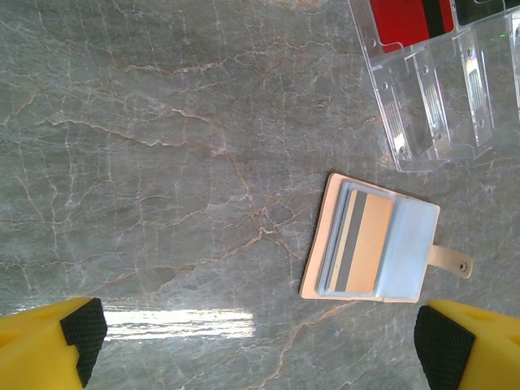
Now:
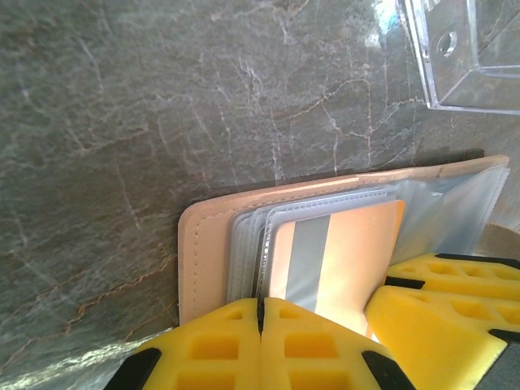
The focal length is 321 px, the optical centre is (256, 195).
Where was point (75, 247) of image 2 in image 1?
[299, 175]
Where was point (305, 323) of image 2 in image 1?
moved
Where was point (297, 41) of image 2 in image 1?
[357, 138]
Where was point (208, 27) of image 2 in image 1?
[338, 130]
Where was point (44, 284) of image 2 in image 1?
[290, 182]
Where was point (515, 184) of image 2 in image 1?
[452, 233]
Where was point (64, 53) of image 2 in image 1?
[312, 129]
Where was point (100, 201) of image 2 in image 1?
[307, 164]
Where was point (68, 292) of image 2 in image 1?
[293, 187]
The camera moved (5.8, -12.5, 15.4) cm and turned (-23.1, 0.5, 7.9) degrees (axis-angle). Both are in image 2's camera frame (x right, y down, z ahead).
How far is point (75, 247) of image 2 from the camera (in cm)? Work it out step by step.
Match in image 1: (299, 175)
Lens distortion: small
Corrected for the turn = (299, 175) rotated by (23.1, -0.5, -7.9) degrees = (288, 28)
Shift in y = 28 − 247 = -219 px
Pixels from centre = 28 − 195 = -167 px
Depth = (focal length × move down − pixels from centre × move ahead) ÷ shift = (321 × (-12.5) − (-167) × 15.4) ÷ (-219) = (-4012.5 − (-2571.8)) ÷ (-219) = -1440.7 ÷ (-219) = 6.6 cm
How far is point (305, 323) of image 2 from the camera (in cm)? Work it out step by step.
Match in image 1: it moved, so can't triangulate
Estimated depth ≈ 7.4 cm
